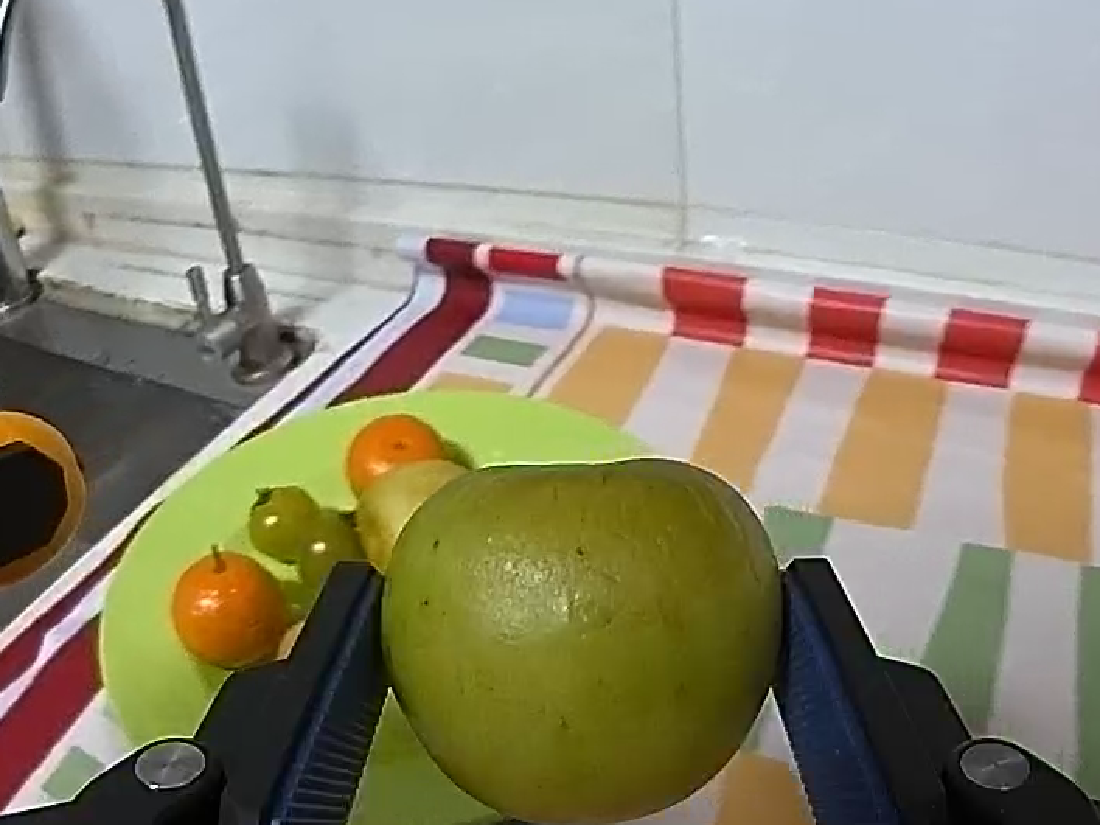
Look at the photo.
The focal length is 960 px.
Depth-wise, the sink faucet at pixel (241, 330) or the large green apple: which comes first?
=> The large green apple
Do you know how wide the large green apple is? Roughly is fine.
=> 5 cm
